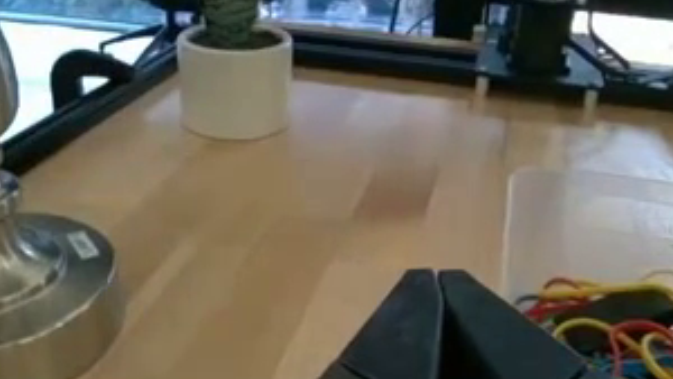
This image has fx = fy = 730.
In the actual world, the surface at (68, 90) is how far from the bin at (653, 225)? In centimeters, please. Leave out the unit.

50.9

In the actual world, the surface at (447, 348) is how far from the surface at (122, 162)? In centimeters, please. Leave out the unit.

49.5

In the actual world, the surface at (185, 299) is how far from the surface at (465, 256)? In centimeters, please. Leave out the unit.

17.3

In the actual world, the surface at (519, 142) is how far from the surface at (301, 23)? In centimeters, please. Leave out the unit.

35.5

